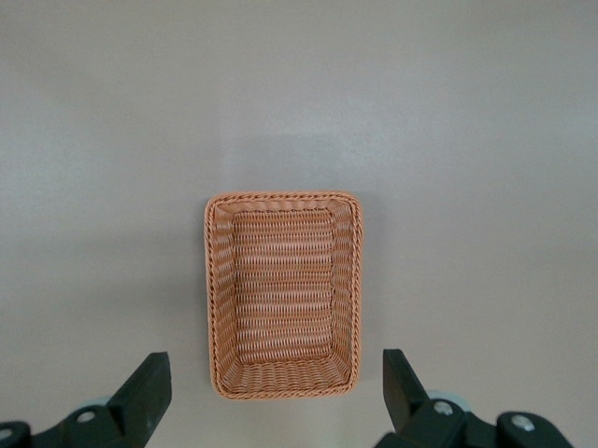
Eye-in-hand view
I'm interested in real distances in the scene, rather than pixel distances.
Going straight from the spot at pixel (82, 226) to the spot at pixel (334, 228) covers 41.9 centimetres.
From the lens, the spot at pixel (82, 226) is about 59.5 centimetres away.
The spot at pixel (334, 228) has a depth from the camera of 60.9 centimetres.
